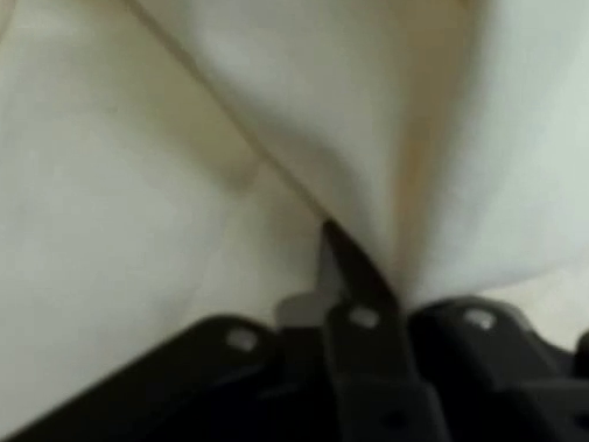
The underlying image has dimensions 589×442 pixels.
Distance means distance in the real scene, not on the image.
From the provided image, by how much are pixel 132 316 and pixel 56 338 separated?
17 millimetres

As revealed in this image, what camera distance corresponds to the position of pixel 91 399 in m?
0.104

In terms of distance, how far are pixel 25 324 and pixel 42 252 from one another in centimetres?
1.6

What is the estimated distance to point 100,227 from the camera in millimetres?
184

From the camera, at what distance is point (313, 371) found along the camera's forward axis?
0.403 feet

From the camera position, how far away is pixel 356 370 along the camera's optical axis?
0.364 ft

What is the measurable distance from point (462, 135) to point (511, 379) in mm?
41

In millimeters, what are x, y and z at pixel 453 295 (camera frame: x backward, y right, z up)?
(-142, 25, -12)

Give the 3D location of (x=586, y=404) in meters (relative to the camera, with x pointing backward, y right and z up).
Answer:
(-0.103, 0.033, -0.021)

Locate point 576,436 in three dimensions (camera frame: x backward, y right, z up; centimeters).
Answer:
(-9.7, 3.0, -2.3)

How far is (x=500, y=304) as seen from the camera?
13.3cm

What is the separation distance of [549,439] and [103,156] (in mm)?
118

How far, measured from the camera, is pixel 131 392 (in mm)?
106

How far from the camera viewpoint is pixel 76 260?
7.22 inches

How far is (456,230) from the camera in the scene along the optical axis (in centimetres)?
13.8

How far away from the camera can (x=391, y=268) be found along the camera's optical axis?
5.93 inches
